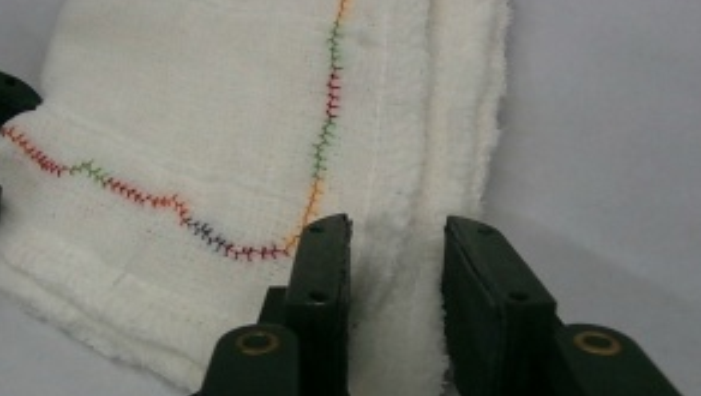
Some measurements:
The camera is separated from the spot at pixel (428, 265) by 0.095 m.
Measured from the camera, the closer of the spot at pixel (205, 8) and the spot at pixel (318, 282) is the spot at pixel (318, 282).
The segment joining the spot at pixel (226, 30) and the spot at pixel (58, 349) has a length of 0.092 m.
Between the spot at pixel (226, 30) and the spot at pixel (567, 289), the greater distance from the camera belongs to the spot at pixel (226, 30).
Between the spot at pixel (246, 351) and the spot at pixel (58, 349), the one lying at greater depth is the spot at pixel (58, 349).
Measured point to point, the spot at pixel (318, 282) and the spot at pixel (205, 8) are 0.103 m apart.
